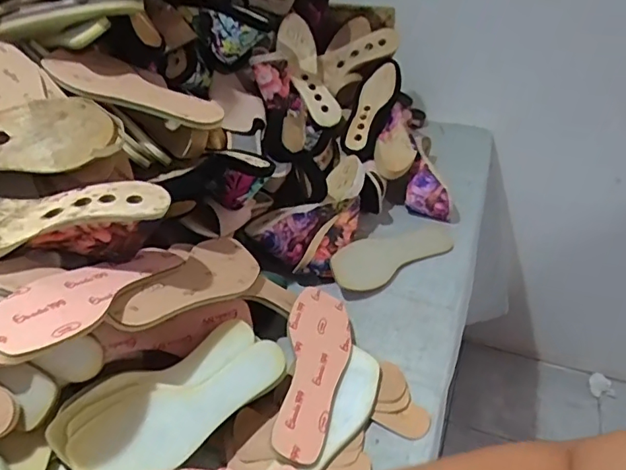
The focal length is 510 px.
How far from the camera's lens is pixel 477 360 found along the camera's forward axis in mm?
1625

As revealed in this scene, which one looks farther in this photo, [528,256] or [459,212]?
[528,256]

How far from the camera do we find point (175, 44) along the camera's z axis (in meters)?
0.773

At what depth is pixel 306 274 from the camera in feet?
2.618

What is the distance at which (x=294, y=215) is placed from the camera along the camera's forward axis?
0.786 meters

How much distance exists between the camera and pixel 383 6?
3.615 ft

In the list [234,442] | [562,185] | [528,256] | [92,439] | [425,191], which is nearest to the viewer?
[92,439]

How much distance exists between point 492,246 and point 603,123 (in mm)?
584

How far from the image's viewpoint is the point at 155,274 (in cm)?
56.6

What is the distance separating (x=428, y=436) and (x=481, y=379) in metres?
1.095

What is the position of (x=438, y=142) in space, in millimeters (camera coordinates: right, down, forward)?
(313, -232, 1275)

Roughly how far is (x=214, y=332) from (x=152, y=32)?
16.24 inches

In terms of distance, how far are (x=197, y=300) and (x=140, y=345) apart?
0.094 metres

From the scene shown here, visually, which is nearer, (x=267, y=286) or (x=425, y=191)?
(x=267, y=286)

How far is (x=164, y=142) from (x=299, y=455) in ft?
1.491

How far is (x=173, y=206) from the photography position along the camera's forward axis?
62.6 cm

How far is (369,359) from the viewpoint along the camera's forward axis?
0.678m

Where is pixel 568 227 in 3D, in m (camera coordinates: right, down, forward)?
(0.715, -0.021, 1.429)

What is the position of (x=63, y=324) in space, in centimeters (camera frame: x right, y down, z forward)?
(-21.9, 7.8, 44.8)

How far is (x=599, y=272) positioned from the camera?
61.41 inches

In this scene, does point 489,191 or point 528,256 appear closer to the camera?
point 489,191

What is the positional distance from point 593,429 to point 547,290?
0.414 meters

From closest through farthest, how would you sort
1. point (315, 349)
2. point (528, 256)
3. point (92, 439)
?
point (92, 439) → point (315, 349) → point (528, 256)
